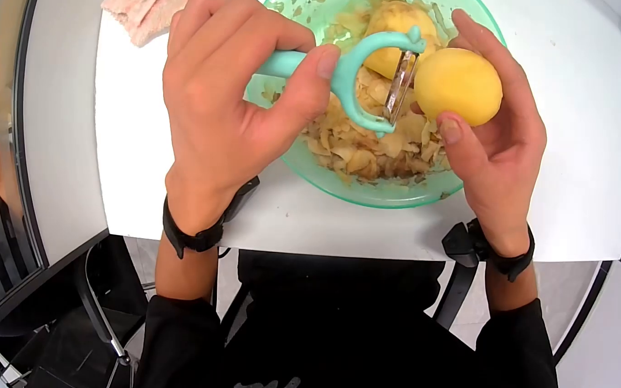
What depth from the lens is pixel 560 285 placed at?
3.446ft

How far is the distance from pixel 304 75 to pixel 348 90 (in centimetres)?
2.9

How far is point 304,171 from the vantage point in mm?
227

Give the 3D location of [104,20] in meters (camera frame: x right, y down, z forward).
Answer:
(-0.281, -0.252, 0.251)

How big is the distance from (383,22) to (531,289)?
351 mm

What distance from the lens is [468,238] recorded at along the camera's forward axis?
9.42 inches

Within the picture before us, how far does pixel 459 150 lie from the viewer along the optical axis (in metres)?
0.135

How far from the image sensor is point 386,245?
1.052ft

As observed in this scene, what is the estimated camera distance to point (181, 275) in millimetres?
278

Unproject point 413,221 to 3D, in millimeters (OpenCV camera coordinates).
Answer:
(120, 30, 309)

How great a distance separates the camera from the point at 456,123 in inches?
5.30

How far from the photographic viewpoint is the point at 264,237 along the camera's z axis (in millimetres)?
327

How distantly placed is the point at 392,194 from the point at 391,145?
0.154 ft

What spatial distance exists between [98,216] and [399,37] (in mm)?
410

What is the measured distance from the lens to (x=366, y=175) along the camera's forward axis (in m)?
0.245

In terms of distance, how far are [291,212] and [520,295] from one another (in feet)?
0.996

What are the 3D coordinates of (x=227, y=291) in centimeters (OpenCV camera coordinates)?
(-37.6, 43.7, 117.3)
